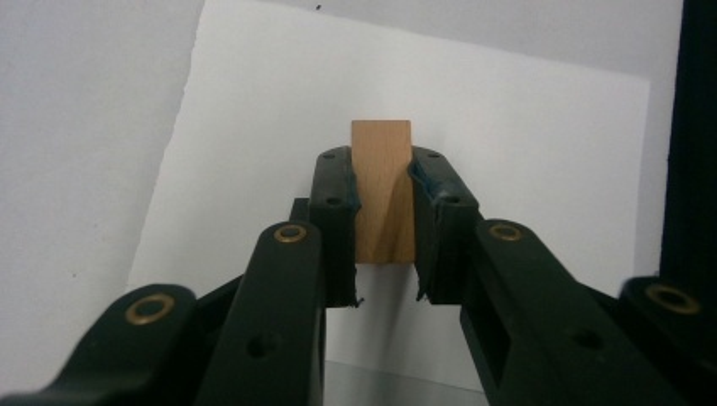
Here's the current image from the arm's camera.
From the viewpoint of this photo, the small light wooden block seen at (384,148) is 0.100 meters away.
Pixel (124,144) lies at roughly 0.115 meters from the camera.
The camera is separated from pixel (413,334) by 0.106 meters.
